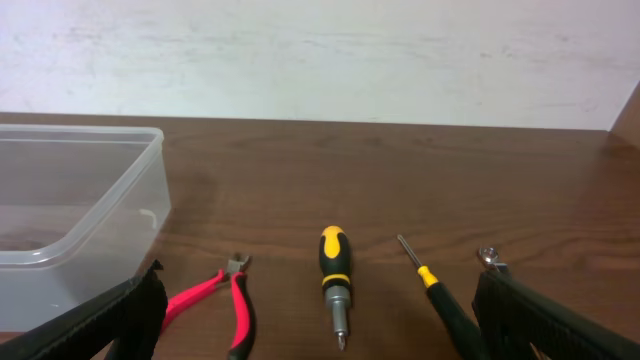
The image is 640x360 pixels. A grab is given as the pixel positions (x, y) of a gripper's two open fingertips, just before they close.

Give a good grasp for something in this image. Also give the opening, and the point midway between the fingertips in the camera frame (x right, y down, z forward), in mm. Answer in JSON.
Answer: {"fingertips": [[309, 283], [361, 284]], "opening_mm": 47, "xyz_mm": [17, 96, 295]}

